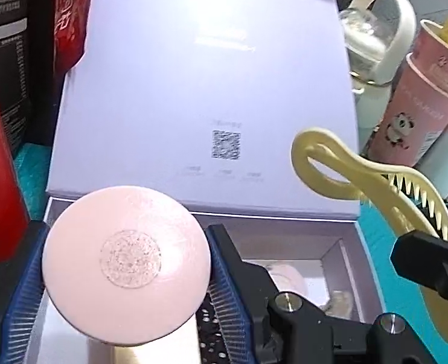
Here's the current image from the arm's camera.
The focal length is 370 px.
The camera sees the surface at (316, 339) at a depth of 7.6 centimeters.
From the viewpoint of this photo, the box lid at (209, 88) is 25.3 centimeters away.
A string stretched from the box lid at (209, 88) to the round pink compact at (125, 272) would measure 17.7 centimeters.
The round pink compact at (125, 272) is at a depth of 10.2 centimeters.
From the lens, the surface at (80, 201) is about 10.8 centimeters away.
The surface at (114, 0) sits 24.4 centimeters from the camera.
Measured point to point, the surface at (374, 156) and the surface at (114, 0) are 34.4 centimeters apart.
